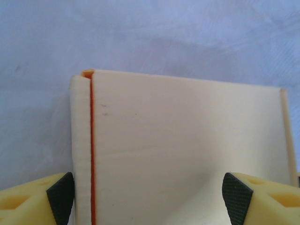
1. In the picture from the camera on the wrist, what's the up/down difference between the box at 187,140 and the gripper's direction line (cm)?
Approximately 1.3 cm up.
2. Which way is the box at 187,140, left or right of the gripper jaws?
My answer: right.
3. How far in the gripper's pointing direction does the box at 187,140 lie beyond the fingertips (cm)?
Close to 1.8 cm.
